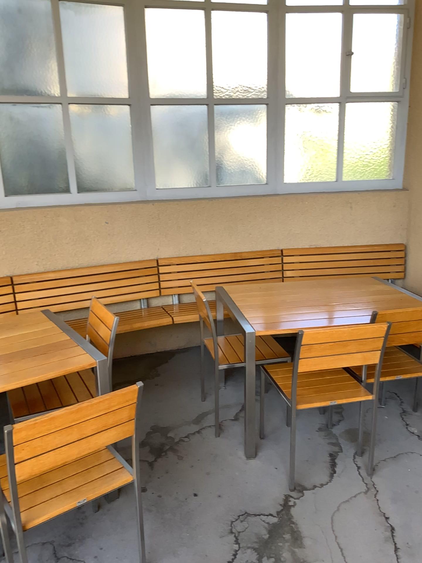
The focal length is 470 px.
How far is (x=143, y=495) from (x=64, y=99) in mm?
2748

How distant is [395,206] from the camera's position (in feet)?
13.5

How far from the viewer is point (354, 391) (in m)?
2.34

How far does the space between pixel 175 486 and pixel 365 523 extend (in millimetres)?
900

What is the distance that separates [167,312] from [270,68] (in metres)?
2.16

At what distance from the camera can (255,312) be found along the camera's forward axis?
2.61 meters

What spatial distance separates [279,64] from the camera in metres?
3.83

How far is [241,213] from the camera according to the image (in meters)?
3.97

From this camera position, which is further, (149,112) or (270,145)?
(270,145)

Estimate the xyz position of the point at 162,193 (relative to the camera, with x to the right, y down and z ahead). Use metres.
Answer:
(-0.39, -0.67, 3.86)

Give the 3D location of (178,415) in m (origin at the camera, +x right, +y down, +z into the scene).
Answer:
(-0.20, 0.90, 2.99)

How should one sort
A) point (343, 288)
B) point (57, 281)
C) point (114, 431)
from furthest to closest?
point (57, 281) > point (343, 288) > point (114, 431)

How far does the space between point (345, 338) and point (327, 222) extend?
6.92 ft

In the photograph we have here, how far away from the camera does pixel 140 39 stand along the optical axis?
3.56 m

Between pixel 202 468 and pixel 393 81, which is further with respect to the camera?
pixel 393 81

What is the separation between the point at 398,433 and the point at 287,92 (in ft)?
8.99

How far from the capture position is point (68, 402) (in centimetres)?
238

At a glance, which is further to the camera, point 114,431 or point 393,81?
point 393,81

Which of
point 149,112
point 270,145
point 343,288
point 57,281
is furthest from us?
point 270,145

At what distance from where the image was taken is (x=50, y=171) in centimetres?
355

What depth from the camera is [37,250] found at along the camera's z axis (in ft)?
11.4

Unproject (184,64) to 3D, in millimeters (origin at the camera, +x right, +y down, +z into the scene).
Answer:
(-202, -1677, 3717)

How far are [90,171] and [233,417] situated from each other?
2.16 m
